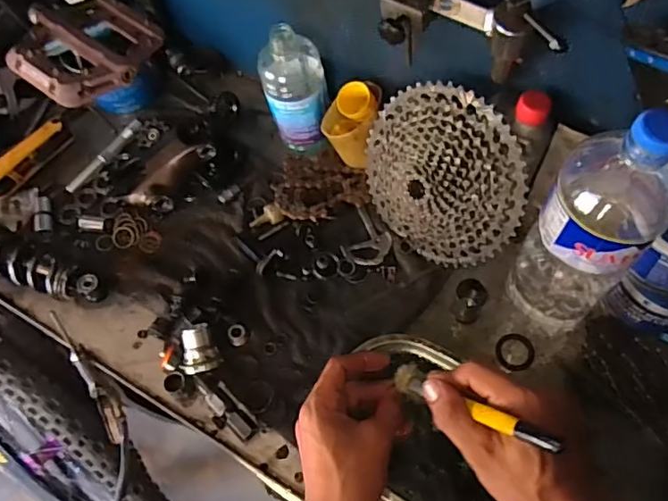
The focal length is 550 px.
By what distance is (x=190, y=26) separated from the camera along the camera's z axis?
2.474 feet

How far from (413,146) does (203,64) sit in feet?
1.245

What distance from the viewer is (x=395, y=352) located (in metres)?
0.583

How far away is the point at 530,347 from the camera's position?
592 mm

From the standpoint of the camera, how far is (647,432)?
532 millimetres

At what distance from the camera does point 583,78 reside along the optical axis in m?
0.498

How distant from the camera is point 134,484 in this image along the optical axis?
34.47 inches

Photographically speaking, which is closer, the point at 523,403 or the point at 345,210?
the point at 523,403

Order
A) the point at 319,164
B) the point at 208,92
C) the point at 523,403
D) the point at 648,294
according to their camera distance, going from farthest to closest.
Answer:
1. the point at 208,92
2. the point at 319,164
3. the point at 648,294
4. the point at 523,403

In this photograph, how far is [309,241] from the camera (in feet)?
2.134

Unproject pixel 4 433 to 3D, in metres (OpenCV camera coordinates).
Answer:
(-0.751, 0.419, 1.291)

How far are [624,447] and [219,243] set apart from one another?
49.6 centimetres

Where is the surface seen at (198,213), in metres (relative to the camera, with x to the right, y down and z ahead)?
(-0.169, -0.046, 0.704)

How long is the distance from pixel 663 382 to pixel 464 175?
11.86 inches

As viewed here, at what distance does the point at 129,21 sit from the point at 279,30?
16.2cm

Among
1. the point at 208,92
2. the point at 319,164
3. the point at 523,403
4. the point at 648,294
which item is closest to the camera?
the point at 523,403

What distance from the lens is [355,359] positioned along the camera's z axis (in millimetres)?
465

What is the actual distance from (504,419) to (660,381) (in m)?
0.306

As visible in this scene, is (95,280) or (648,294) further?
(95,280)

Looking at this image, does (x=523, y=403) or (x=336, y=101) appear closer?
(x=523, y=403)

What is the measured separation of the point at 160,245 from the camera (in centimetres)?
68.4

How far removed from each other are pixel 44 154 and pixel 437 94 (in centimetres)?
52.9

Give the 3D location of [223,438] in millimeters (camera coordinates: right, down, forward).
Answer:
(-113, 194, 570)
